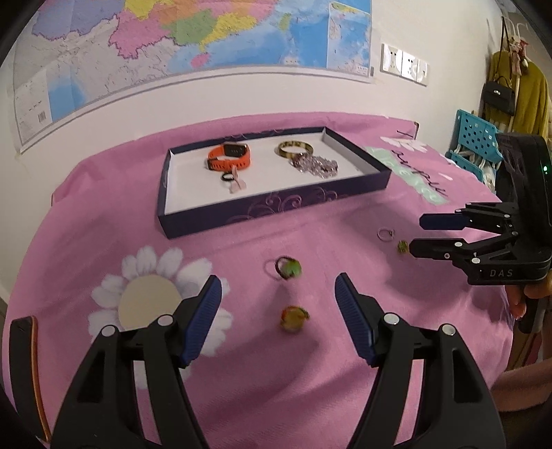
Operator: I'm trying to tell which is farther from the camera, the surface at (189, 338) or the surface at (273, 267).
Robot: the surface at (273, 267)
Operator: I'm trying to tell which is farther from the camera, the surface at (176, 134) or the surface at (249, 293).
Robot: the surface at (176, 134)
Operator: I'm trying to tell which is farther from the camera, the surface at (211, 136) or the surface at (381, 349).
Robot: the surface at (211, 136)
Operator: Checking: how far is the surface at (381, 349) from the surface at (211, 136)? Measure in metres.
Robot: about 0.430 m
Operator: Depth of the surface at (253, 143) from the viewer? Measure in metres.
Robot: about 0.359 m
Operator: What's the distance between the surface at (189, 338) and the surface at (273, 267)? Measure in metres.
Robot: about 0.119 m
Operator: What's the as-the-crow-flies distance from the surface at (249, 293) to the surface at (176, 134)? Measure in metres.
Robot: about 0.355 m
